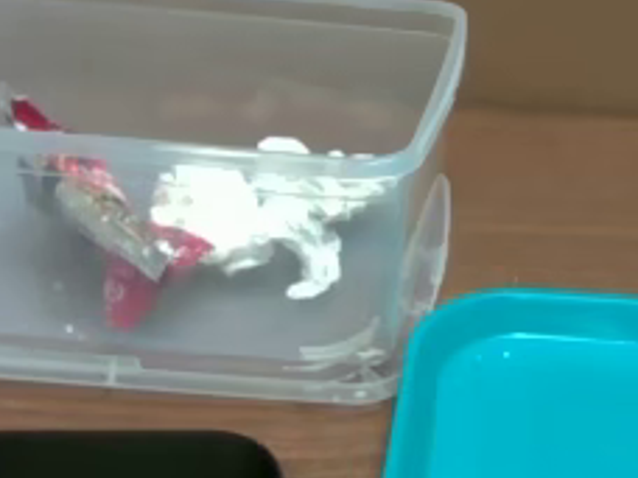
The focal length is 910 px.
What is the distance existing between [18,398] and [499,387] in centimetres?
18.3

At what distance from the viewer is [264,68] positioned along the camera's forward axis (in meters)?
0.47

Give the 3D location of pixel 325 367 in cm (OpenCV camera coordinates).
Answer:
(0.4, 5.0, 36.6)

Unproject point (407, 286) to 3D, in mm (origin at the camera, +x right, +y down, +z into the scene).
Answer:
(37, 19, 371)

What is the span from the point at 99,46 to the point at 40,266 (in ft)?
0.54

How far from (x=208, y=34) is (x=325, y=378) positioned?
0.658 feet

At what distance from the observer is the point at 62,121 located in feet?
1.74

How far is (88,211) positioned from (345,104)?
0.16 metres

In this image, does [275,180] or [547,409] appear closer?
[275,180]

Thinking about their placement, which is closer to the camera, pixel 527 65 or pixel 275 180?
pixel 275 180

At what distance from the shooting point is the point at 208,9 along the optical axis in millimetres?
468

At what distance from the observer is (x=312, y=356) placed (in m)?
0.37

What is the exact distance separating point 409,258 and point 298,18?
0.15 m

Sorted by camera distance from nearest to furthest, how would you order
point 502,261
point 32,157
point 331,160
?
point 331,160, point 32,157, point 502,261

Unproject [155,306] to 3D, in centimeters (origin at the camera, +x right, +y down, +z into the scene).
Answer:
(-6.0, 2.6, 37.6)

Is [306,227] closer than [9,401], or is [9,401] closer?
[306,227]

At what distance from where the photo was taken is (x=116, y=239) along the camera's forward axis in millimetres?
358

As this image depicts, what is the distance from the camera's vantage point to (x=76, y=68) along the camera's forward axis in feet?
1.67

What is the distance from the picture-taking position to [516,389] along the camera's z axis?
0.36m

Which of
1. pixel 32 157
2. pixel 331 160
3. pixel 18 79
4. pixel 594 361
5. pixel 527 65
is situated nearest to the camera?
pixel 331 160

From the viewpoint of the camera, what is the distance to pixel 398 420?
1.054 feet

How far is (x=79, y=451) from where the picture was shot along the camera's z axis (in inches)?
11.60

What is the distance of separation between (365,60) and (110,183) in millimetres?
161
